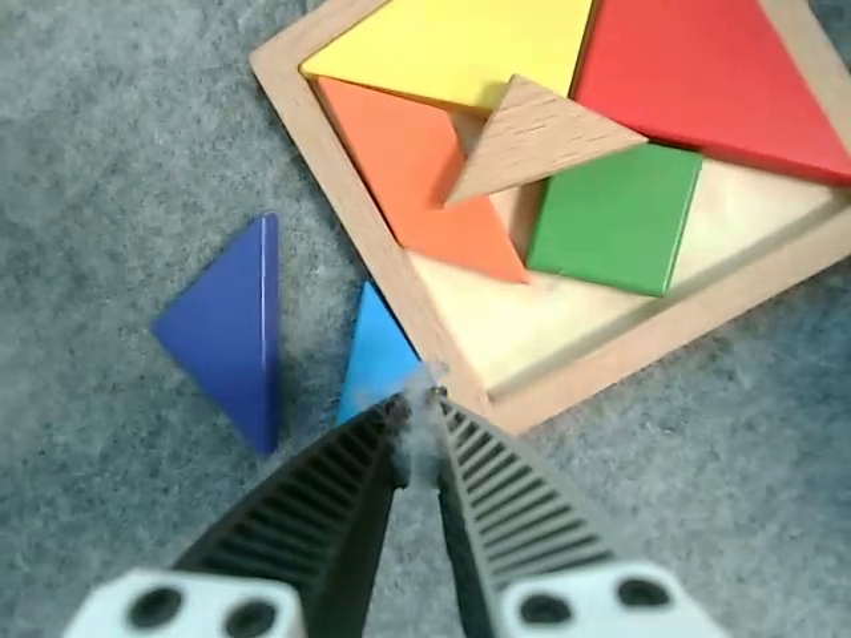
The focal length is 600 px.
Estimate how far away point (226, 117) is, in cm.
16.9
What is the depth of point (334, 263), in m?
0.166
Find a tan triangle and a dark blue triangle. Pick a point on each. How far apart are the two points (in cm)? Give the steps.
Tan triangle: pixel (539, 133), depth ≈ 14.0 cm
Dark blue triangle: pixel (217, 328), depth ≈ 16.3 cm
Difference across the image ≈ 9.4 cm
Depth difference = 16.3 − 14.0 = 2.3 cm
Total distance = √(difference across the image² + depth difference²) = √(9.4² + 2.3²) = 9.7 cm
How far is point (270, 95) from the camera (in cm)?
15.8
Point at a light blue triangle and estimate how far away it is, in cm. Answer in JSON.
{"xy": [382, 359], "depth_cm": 15.7}
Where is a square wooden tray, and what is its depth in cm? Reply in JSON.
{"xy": [521, 366], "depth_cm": 15.8}
